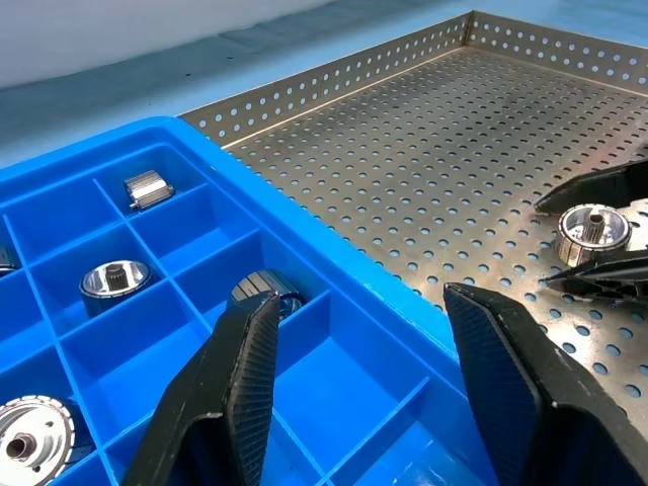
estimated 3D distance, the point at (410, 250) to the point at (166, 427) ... 211 mm
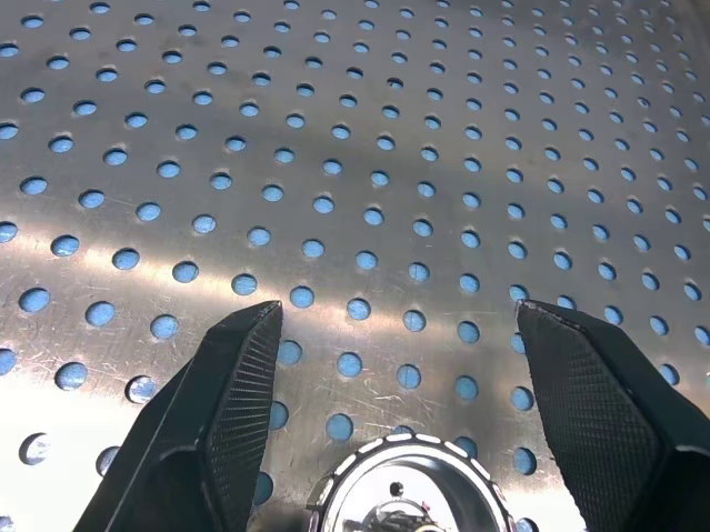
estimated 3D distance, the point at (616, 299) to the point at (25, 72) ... 219 mm
